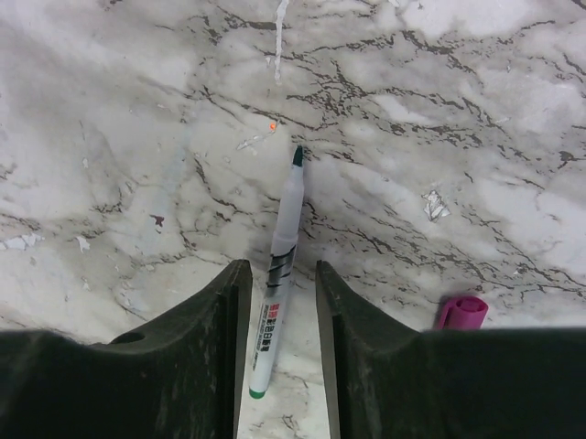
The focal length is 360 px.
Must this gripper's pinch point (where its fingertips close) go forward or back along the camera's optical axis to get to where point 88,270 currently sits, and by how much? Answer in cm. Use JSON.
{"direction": "forward", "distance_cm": 3.2}

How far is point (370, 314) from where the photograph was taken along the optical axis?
0.088 m

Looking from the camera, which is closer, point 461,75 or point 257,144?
point 461,75

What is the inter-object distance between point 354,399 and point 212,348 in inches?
1.74

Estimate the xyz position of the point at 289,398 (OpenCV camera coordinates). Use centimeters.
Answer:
(-0.3, 9.7, 19.6)

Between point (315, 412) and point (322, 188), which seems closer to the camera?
point (322, 188)

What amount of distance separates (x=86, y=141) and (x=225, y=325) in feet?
0.328

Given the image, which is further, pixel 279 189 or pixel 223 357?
pixel 279 189

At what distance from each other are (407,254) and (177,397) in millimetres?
103

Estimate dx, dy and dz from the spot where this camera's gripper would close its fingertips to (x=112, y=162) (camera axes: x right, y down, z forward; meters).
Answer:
(-0.071, -0.045, 0.000)

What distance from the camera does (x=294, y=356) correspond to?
180 millimetres

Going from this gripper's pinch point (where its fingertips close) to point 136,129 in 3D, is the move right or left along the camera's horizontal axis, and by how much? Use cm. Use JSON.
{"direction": "left", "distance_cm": 5.7}

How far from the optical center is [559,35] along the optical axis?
0.332 feet

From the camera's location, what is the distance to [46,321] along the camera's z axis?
20.8cm

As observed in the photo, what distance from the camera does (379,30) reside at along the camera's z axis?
109 mm

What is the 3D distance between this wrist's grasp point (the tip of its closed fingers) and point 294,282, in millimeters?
14

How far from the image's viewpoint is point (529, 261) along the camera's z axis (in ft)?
0.438

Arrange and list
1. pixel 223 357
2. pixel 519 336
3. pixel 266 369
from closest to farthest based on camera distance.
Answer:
pixel 519 336
pixel 223 357
pixel 266 369

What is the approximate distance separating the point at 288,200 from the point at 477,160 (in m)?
0.068

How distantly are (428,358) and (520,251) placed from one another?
0.120 meters

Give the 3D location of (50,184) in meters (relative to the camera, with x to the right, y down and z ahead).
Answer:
(-0.111, -0.017, 0.161)

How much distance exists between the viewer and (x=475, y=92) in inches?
4.40

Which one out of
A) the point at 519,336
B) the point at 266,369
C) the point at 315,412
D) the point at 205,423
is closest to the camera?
the point at 519,336

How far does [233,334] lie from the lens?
0.395ft

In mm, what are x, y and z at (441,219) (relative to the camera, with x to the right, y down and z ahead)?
(54, -1, 133)

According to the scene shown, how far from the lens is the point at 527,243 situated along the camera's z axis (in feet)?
0.428

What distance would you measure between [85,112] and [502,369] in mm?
160
